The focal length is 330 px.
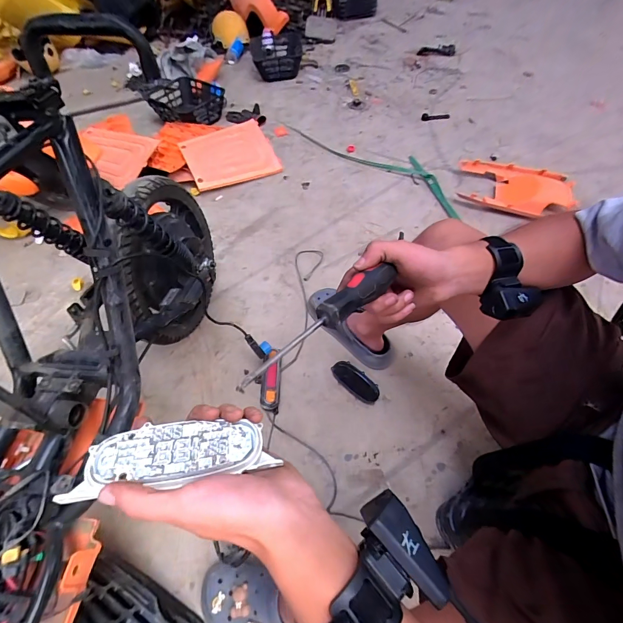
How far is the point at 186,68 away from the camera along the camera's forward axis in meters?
2.067

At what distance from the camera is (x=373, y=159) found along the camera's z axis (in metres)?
1.450

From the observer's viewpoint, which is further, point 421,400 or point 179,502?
point 421,400

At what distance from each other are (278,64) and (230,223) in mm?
1658

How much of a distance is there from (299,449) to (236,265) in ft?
2.016

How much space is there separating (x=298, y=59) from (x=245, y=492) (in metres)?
2.802

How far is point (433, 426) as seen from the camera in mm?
759

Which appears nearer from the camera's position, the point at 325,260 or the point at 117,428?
the point at 117,428

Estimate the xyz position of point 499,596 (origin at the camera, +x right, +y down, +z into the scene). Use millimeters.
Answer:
(164, 249, 292)

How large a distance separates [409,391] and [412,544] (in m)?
0.604

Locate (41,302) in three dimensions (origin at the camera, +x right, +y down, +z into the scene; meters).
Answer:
(-0.843, -0.028, 1.039)

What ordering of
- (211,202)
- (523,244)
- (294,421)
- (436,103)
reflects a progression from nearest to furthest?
(523,244) → (294,421) → (211,202) → (436,103)

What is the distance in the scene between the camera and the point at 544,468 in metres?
0.398

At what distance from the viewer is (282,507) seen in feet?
0.730

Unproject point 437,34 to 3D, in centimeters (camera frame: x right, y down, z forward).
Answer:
(83.2, -183.8, 220.9)

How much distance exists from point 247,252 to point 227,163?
0.497m

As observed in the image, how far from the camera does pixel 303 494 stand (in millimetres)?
243

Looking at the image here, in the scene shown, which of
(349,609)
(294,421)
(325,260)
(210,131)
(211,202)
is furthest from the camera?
(210,131)

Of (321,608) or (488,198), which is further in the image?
(488,198)

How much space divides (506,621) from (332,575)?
0.170 meters

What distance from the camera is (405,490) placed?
0.690 meters

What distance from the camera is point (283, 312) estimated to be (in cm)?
95.6

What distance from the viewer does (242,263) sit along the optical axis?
3.554 ft
